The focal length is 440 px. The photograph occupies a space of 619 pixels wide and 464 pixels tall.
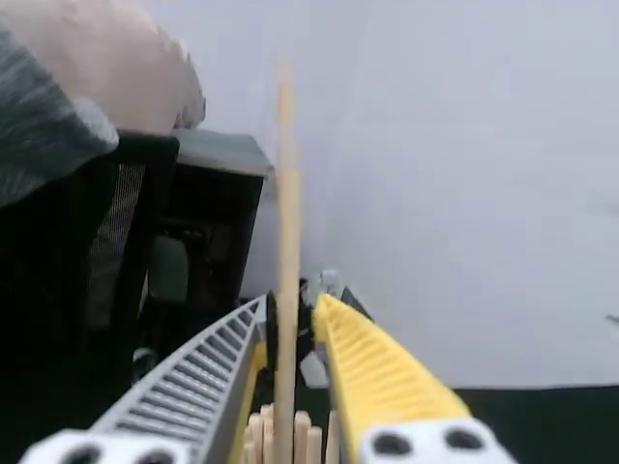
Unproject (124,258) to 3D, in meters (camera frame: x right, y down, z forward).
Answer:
(-0.222, 0.041, 0.560)

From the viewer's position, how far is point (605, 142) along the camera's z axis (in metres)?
0.700

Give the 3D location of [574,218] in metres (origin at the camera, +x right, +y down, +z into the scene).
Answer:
(0.458, -0.012, 0.736)

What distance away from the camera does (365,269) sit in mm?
1302

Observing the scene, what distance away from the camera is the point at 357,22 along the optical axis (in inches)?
55.47

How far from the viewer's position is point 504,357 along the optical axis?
83.7cm

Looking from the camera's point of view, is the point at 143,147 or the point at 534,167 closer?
the point at 143,147

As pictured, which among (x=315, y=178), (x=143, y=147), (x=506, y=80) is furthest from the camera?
(x=315, y=178)

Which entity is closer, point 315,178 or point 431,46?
point 431,46

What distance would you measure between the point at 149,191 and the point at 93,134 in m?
0.171

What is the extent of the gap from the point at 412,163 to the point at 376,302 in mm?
396

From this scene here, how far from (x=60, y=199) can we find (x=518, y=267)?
75.7cm

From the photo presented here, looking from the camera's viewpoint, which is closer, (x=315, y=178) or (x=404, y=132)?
(x=404, y=132)

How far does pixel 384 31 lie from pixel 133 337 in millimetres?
1097

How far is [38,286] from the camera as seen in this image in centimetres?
49.7

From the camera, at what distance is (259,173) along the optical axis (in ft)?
4.692

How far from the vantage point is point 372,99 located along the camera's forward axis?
1323 millimetres

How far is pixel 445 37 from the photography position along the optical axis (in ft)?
3.453

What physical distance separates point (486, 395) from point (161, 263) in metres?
0.544

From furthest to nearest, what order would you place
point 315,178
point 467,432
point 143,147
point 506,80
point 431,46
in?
point 315,178 > point 431,46 > point 506,80 > point 143,147 > point 467,432

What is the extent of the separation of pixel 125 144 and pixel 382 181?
0.911 m

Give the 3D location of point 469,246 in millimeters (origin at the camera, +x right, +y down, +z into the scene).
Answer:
(361, 44, 932)

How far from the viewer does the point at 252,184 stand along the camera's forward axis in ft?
4.838
